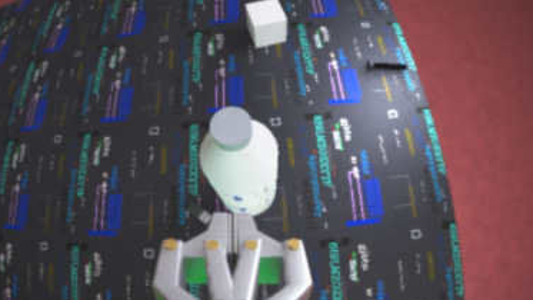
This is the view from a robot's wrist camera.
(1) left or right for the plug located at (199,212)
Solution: left
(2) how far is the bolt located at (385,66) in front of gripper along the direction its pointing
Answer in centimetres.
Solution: 32.9
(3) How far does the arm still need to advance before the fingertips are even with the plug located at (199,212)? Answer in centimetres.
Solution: 19.7
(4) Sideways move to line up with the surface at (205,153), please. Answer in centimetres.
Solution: left: 2.3
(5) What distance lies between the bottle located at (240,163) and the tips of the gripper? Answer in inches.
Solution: 4.5
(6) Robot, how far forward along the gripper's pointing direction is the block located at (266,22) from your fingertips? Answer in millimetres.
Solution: 361
